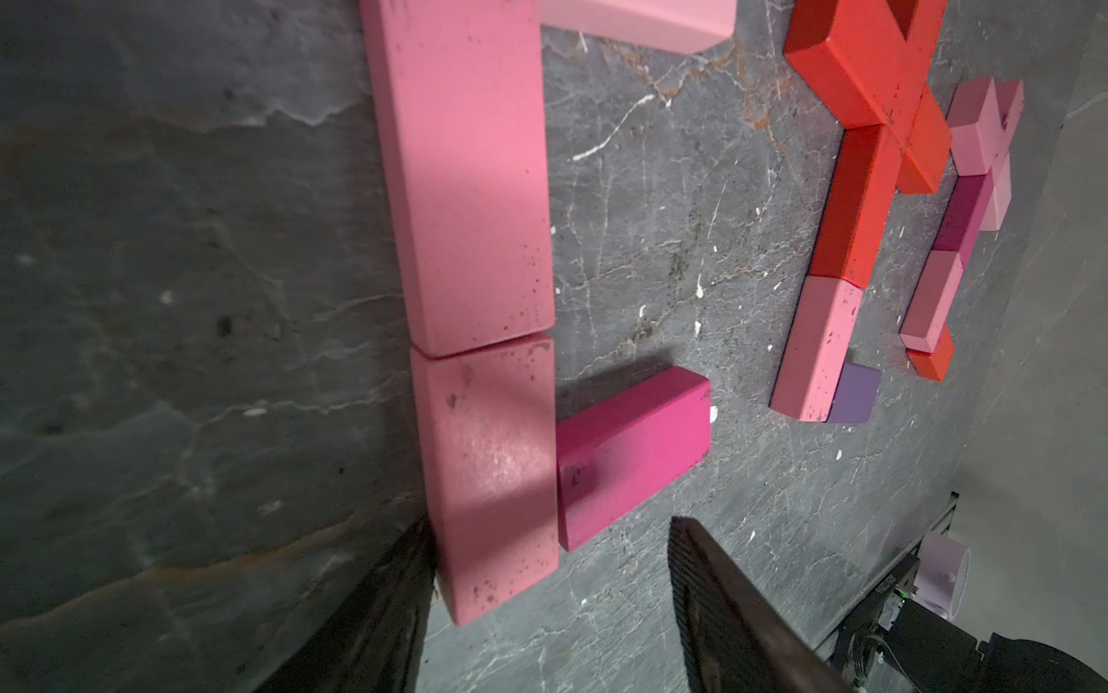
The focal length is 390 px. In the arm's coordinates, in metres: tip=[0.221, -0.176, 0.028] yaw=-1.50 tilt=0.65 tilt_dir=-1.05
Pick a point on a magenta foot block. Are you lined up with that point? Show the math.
Magenta foot block: at (628, 451)
Spot straight below the gripper: (545, 542)
Error right in the image ≈ 0.027 m
Error up in the image ≈ 0.016 m
Image right, in the arm's axes = (cos(yaw), sin(yaw)) = (cos(-1.50), sin(-1.50)) = (0.071, -0.997)
Image up, in the arm's axes = (-sin(yaw), cos(yaw)) = (0.997, 0.071)
Move = error right * image right + error up * image up = 0.027 * (0.071, -0.997) + 0.016 * (0.997, 0.071) = (0.018, -0.026) m
New position = tip + move = (0.221, -0.176) + (0.018, -0.026) = (0.239, -0.202) m
Distance to move = sqrt(0.018^2 + (-0.026)^2) = 0.032 m
Lined up (within 0.02 m)? 0.032 >= 0.02, so no
